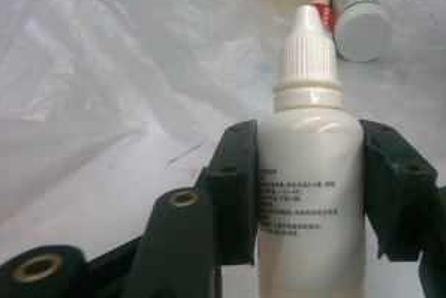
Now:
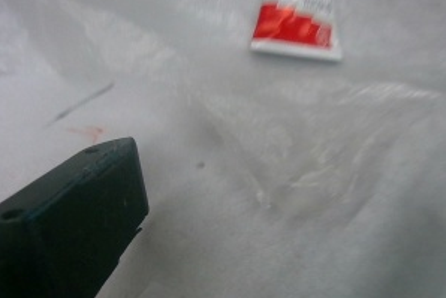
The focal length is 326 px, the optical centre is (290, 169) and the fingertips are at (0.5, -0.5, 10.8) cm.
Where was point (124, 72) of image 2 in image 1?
[208, 137]
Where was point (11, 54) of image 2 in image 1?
[143, 123]
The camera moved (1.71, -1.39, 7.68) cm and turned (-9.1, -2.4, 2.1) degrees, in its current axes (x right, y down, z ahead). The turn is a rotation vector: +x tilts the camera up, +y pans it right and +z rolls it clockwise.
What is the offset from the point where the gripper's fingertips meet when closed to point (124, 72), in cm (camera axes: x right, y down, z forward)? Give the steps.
Same point in image 1: (208, 137)
Lens distortion: small
Without the rotation = (208, 137) rotated by (9.1, 2.4, -2.1) degrees = (218, 87)
Parallax in x = 218 - 124 = 94 px
Pixels from centre = 218 - 290 = -72 px
Depth = (focal length × move right - pixels from centre × move ahead) / parallax = (326 × 1.71 - (-72) × 7.68) / 94 = (557.46 - (-552.96)) / 94 = 1110.42 / 94 = 11.8 cm
Right of the camera = (x - centre x) × depth / focal length = (124 - 290) × 11.8 / 326 = -6.0 cm
Down from the camera = (y - centre y) × depth / focal length = (72 - 169) × 11.8 / 326 = -3.5 cm
Offset = (right, down, depth) - fingertips = (-6.0, -3.5, 11.8) - (0.5, -0.5, 10.8) = (-6.5, -3.0, 1.0) cm
If I closed now, would that point be between the fingertips? no
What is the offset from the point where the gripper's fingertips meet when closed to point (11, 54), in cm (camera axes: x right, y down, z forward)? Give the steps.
Same point in image 1: (143, 123)
Lens distortion: small
Without the rotation = (143, 123) rotated by (9.1, 2.4, -2.1) degrees = (152, 75)
Parallax in x = 152 - 11 = 141 px
Pixels from centre = 152 - 290 = -138 px
Depth = (focal length × move right - pixels from centre × move ahead) / parallax = (326 × 1.71 - (-138) × 7.68) / 141 = (557.46 - (-1059.84)) / 141 = 1617.3 / 141 = 11.5 cm
Right of the camera ≈ -10.0 cm
Down from the camera ≈ -4.1 cm
Offset = (right, down, depth) - fingertips = (-10.0, -4.1, 11.5) - (0.5, -0.5, 10.8) = (-10.5, -3.6, 0.7) cm
If I closed now, would that point be between the fingertips? no
